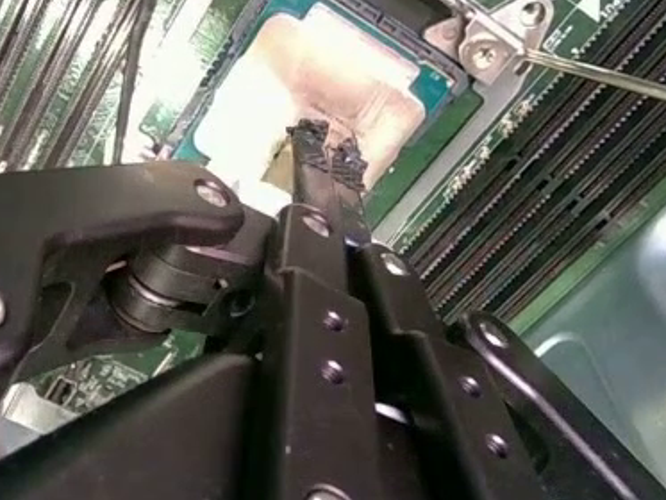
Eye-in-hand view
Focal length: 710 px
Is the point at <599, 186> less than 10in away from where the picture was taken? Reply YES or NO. YES.
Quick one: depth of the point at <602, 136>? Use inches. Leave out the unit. 6.9
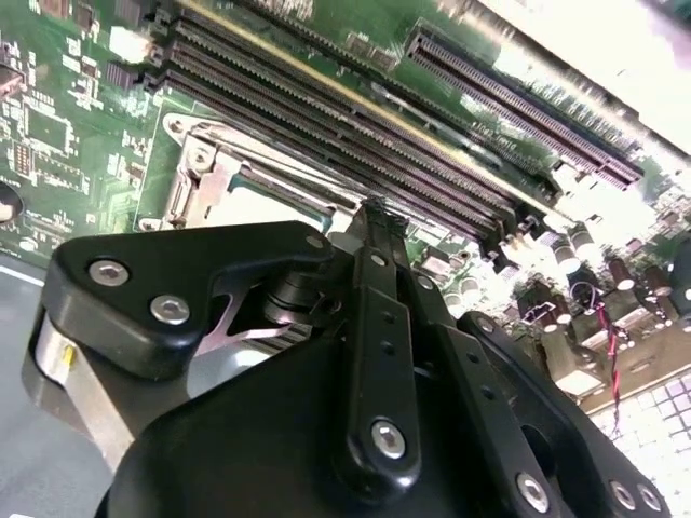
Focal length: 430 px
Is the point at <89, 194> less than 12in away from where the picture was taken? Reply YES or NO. YES.
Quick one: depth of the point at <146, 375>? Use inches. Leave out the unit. 2.8
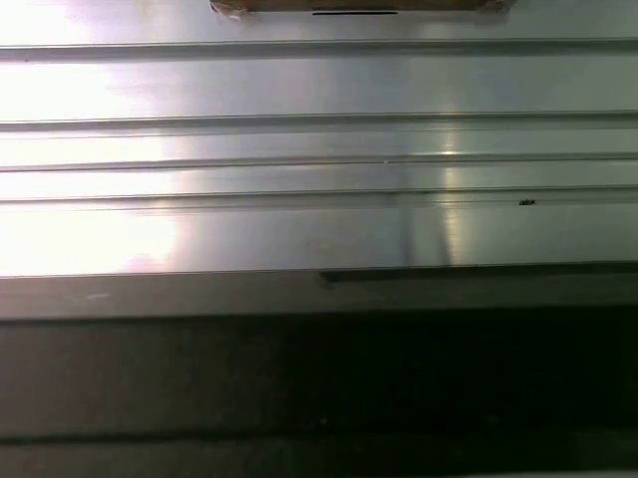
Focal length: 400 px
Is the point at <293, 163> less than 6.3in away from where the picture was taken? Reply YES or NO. NO.
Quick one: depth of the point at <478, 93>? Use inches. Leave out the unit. 8.4
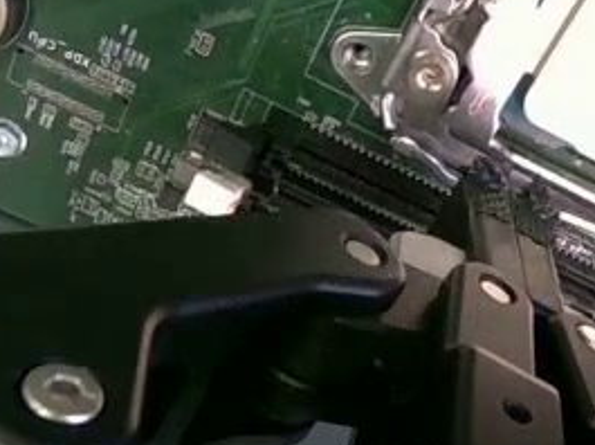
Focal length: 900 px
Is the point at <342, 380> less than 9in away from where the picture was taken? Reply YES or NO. YES.
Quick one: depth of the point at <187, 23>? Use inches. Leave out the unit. 6.4
